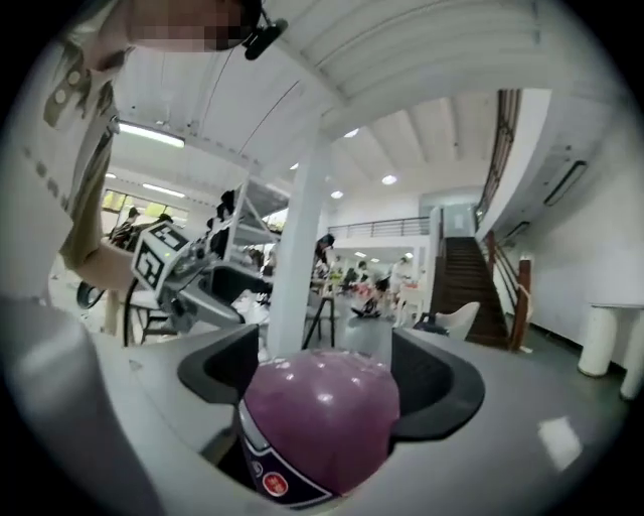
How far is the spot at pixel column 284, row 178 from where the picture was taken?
Around 16.4 feet

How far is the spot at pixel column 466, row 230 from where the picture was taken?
Around 14.1 feet

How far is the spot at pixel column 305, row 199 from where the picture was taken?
Around 4.3 feet

